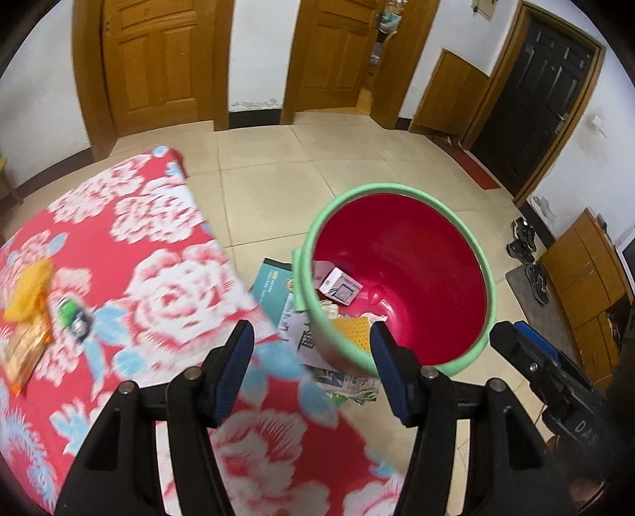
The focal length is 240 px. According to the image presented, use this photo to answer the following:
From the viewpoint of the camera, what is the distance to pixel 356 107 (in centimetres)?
197.0

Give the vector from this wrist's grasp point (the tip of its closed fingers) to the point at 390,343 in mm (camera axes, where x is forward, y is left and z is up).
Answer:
(-34, -32, 0)

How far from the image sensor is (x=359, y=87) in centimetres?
178.7

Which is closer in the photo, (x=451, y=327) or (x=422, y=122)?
(x=451, y=327)

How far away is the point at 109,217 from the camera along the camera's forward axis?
19.8 cm

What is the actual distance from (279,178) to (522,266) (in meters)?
1.550

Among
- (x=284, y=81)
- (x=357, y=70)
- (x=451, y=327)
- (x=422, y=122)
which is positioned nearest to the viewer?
(x=451, y=327)

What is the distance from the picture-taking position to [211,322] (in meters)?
0.163

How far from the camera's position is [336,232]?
13.48 inches

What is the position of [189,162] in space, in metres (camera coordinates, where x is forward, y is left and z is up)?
(1.120, 0.679, 0.540)

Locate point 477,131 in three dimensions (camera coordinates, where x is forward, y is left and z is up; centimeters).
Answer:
(186.0, -168.9, 136.2)

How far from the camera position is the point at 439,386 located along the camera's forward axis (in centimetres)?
6.6

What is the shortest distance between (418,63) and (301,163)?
1299mm

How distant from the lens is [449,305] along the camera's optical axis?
1.096ft

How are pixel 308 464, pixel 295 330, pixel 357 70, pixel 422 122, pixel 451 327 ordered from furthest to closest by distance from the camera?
pixel 422 122 > pixel 357 70 > pixel 295 330 > pixel 451 327 > pixel 308 464

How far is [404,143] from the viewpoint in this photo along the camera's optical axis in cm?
168.3

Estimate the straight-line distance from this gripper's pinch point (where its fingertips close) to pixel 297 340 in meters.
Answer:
0.340

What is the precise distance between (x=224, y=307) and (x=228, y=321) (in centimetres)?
1.2

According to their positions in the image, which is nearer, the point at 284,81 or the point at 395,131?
the point at 284,81

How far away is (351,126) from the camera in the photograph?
166.5cm

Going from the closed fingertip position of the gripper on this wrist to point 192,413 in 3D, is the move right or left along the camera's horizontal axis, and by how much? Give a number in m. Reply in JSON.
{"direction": "left", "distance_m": 0.035}

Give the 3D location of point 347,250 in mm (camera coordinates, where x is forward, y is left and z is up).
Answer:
(399, -52, 19)

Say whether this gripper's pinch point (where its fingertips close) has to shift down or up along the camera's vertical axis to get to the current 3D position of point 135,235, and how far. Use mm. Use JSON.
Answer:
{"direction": "up", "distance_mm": 61}

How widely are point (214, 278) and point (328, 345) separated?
0.392 feet

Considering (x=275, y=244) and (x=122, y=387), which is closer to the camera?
(x=122, y=387)

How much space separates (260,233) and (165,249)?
2.476 feet

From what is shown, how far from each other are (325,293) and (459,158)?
85.72 inches
